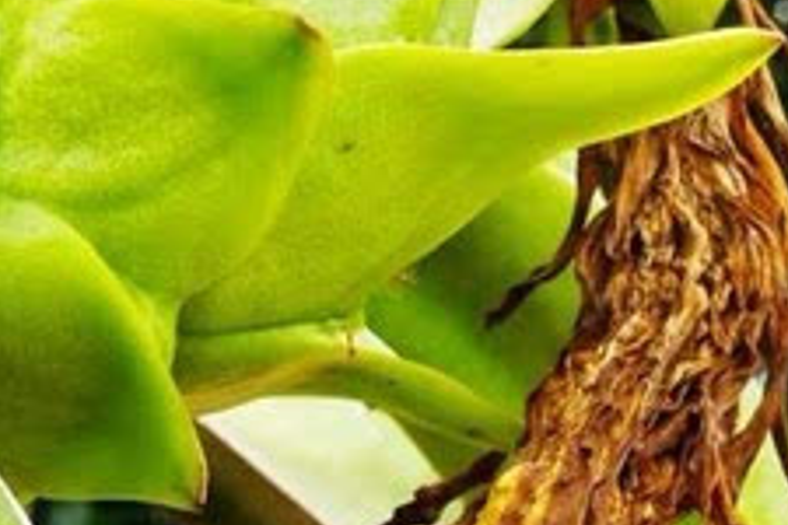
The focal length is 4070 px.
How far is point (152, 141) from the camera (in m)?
0.333
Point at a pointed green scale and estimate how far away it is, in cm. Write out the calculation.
Position in the image: (450, 155)
Edges: (183, 309), (772, 36)
Span in the image = √((772 - 183)² + (309 - 36)²) = 649 px
Actual span ≈ 5.6 cm
Distance = focal length · actual span / span in the image = 4070 · 5.6 / 649 = 35.1 cm
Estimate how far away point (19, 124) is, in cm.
33.6
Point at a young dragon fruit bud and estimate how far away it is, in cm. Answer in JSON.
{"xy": [253, 8], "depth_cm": 33.1}
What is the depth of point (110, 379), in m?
0.333
